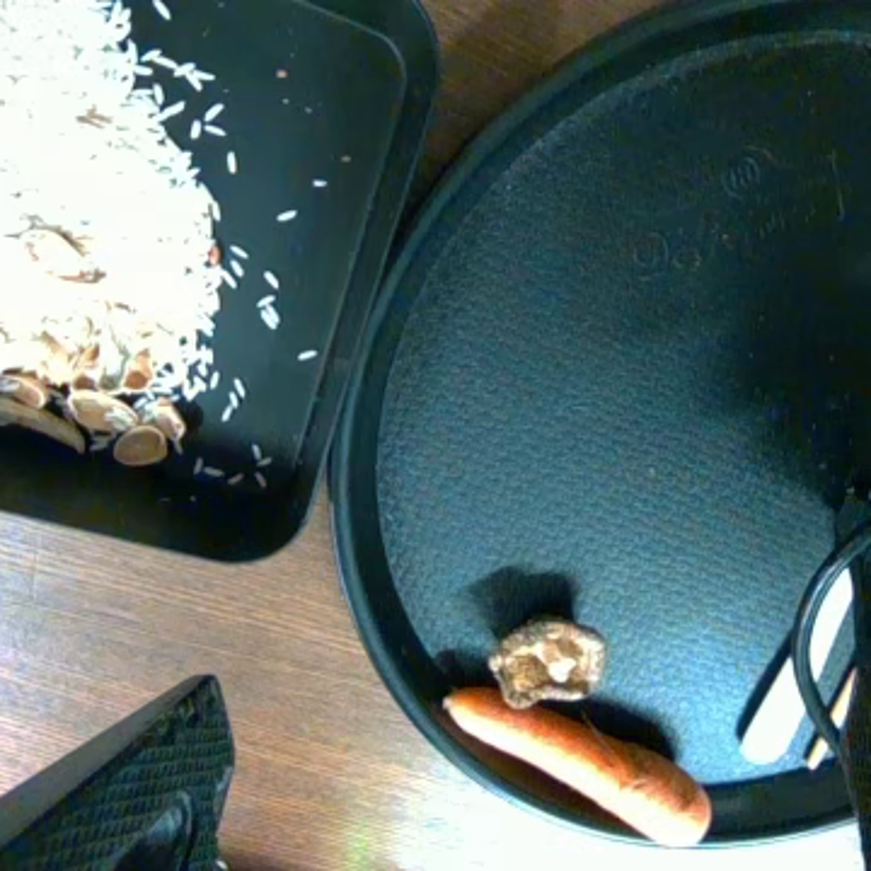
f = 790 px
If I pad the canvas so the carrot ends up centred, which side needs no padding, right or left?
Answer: left
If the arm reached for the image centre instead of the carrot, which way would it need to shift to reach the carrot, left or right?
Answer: right
